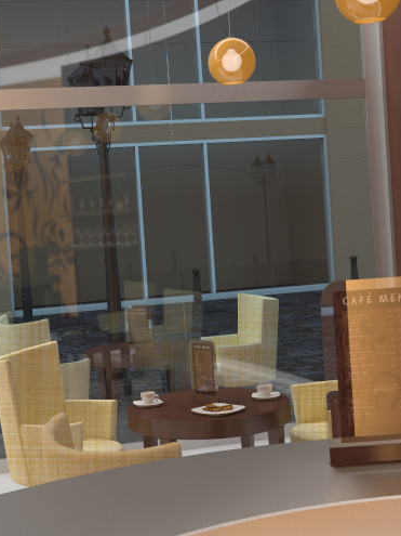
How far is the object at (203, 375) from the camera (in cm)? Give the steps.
Opposite edges: (198, 340), (203, 403)
True span ≈ 34.5 cm
Span in pixels = √((203 - 198)² + (403 - 340)²) = 63 px
Focal length ≈ 960 px
Distance = focal length · true span / span in pixels = 960 · 34.5 / 63 = 525.7 cm
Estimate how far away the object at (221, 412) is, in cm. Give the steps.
Opposite edges: (191, 409), (243, 409)
True span ≈ 26.6 cm
Span in pixels = 243 - 191 = 52 px
Distance = focal length · true span / span in pixels = 960 · 26.6 / 52 = 491.1 cm
